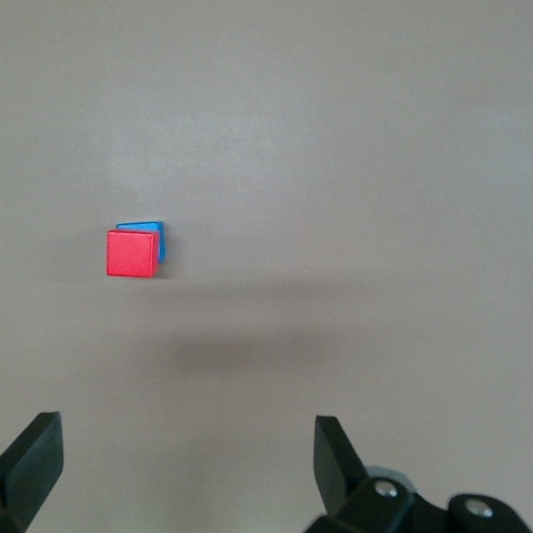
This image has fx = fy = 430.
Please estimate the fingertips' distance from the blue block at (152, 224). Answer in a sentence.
The distance from the fingertips to the blue block at (152, 224) is 364 millimetres.
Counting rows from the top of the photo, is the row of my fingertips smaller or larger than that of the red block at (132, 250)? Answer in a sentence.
The row number is larger for the fingertips.
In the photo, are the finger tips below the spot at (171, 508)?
No.
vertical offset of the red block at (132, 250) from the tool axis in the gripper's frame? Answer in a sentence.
The TCP, moving up or down in the end effector's frame to center on the red block at (132, 250), needs to go 44 millimetres up.
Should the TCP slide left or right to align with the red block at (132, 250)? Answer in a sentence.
With the gripper as reference, the red block at (132, 250) sits to the left.
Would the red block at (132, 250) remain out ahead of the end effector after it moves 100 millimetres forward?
Yes.
